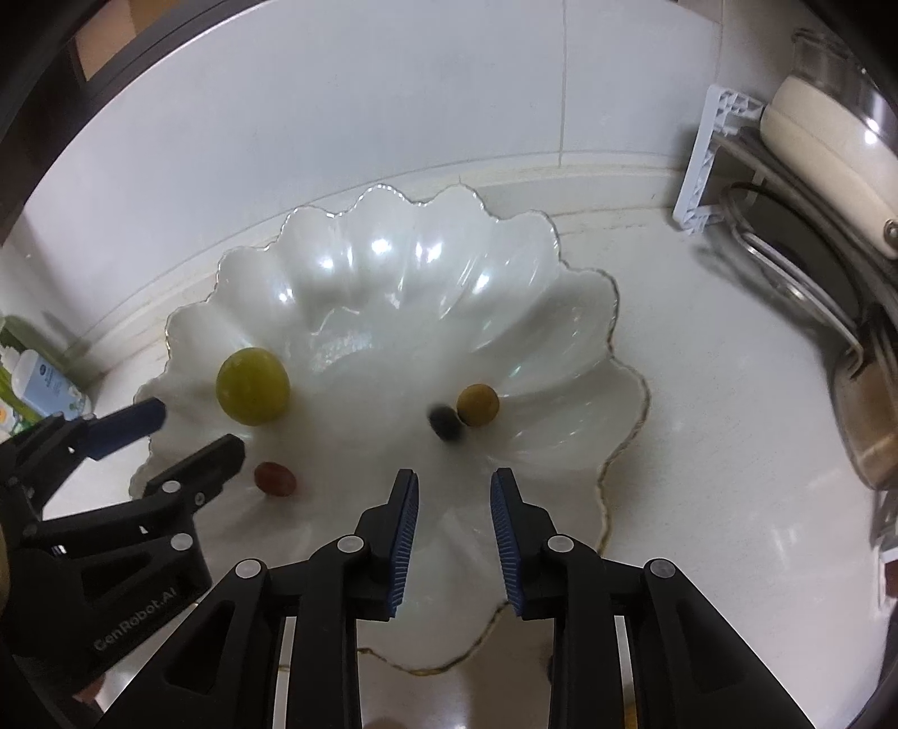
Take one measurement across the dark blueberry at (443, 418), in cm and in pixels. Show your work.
Physical size ≈ 2.5 cm
Edge pixels: (435, 404), (456, 441)
Size in pixels = √((456 - 435)² + (441 - 404)²) = 43 px
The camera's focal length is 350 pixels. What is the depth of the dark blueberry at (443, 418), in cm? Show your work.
Depth = focal length × physical size / size in pixels = 350 × 2.5 / 43 = 20.3 cm
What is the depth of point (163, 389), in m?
0.169
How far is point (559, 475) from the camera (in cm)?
14.0
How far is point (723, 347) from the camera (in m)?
0.208
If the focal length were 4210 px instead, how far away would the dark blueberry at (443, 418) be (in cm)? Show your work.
Depth = focal length × physical size / size in pixels = 4210 × 2.5 / 43 = 244.8 cm
